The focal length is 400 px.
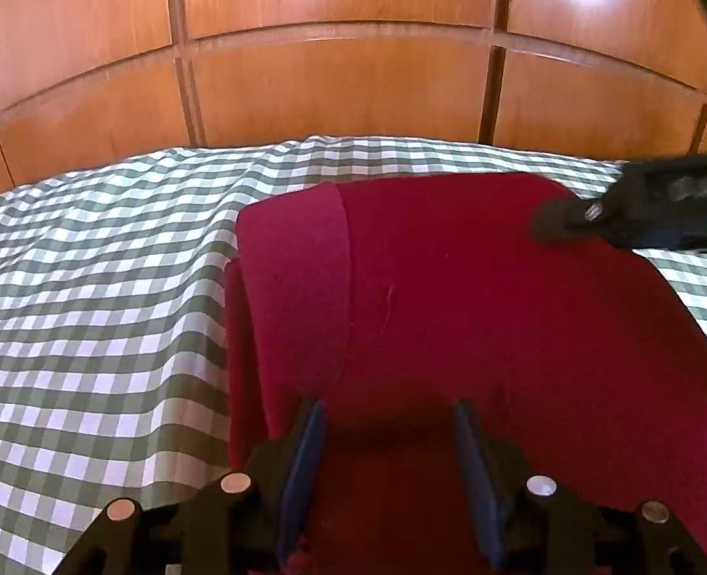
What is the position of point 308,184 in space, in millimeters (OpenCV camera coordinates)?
(-42, -96, 361)

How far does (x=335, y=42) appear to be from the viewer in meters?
0.417

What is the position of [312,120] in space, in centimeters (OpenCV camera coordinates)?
(-5.5, -21.7, 48.5)

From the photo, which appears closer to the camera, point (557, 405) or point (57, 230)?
point (557, 405)

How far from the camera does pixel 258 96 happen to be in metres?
0.459

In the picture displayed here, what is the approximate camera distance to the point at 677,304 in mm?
145

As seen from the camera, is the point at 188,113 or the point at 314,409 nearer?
the point at 314,409

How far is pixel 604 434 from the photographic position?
0.107 m

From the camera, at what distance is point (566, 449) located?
0.106m

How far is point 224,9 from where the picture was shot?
1.235 ft

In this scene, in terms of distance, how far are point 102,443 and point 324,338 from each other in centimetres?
14.6

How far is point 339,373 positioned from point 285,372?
0.020 m

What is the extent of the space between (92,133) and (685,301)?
2.380ft

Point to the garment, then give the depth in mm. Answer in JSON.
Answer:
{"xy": [483, 334], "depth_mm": 142}

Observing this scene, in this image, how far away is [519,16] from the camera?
379mm

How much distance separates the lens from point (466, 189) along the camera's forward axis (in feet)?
0.698

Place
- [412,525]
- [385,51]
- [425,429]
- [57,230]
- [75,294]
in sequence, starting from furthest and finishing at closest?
1. [385,51]
2. [57,230]
3. [75,294]
4. [425,429]
5. [412,525]

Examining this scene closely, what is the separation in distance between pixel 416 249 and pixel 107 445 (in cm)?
19.1

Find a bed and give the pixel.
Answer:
(34,302)
